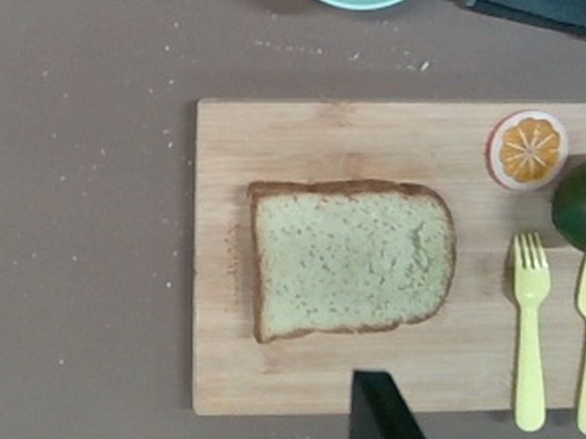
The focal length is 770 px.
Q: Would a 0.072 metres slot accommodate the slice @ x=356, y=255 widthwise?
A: no
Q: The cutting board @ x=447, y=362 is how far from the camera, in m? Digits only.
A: 0.571
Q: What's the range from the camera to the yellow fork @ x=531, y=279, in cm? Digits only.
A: 54.9
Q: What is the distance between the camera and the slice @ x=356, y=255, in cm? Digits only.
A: 53.3
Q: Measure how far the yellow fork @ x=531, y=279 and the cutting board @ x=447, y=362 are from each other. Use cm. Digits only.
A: 8.8
